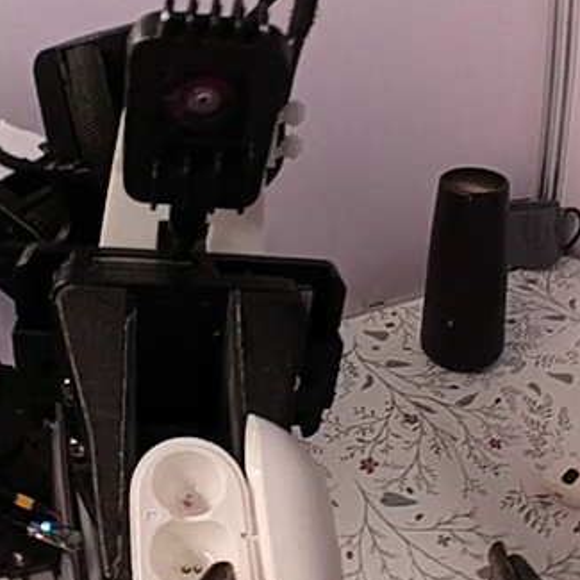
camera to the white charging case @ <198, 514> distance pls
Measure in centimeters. 10.9
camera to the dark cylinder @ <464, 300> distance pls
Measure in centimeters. 62.7
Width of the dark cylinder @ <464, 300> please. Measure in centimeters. 8.2
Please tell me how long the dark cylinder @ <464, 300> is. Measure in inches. 8.8
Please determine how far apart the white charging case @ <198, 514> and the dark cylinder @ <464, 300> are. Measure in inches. 21.2
